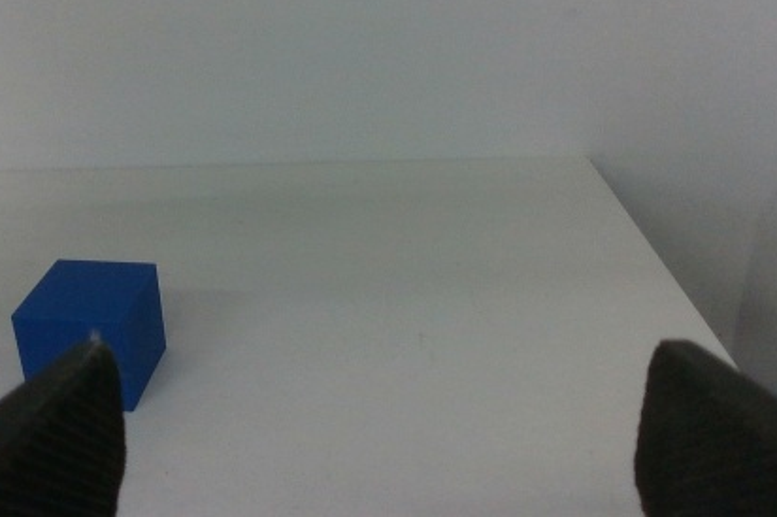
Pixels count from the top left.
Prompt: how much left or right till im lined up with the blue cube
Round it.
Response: Looks like 12 cm to the left.

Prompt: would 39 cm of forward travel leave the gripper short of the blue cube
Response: Nope

